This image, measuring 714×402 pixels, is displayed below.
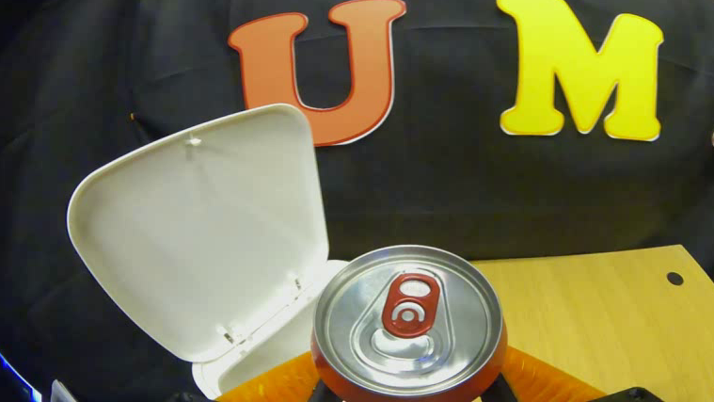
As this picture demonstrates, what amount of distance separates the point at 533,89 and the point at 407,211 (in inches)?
12.84

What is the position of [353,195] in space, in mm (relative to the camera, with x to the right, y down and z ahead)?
(-7, -12, 542)

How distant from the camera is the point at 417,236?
1.837ft

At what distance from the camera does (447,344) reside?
78 millimetres

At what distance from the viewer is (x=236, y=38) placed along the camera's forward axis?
44.6 cm

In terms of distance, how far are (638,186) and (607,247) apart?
6.82 inches

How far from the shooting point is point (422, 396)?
6.8cm

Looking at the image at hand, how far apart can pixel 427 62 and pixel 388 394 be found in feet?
1.543

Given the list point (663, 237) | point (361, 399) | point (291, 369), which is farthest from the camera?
point (663, 237)

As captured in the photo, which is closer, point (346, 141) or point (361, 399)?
point (361, 399)

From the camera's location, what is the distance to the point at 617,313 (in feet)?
1.236

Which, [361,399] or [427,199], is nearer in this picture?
[361,399]

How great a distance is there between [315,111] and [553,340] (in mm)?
606

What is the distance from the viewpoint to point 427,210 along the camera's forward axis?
0.528 m

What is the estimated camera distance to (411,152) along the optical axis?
48.5 centimetres

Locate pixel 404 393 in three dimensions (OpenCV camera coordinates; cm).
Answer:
(1.1, 6.2, 6.9)

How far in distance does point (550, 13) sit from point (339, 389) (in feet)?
1.870

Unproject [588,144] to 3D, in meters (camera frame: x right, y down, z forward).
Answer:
(0.394, -0.124, 0.403)

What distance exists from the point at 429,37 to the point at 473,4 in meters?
0.100

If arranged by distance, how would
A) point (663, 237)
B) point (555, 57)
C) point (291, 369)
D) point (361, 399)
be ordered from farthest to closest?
1. point (663, 237)
2. point (555, 57)
3. point (291, 369)
4. point (361, 399)

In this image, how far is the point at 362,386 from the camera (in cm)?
7.2

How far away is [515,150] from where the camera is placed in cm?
44.4

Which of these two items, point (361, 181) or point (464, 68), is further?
point (361, 181)
